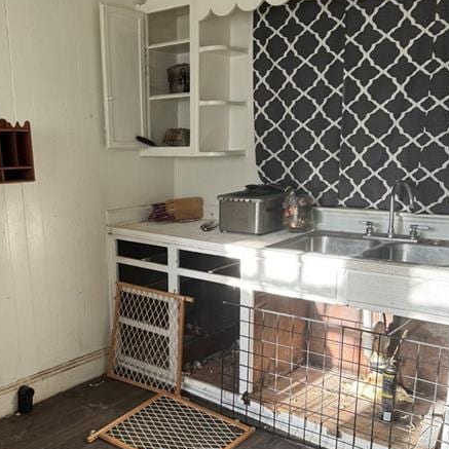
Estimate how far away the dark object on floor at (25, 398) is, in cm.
288.9
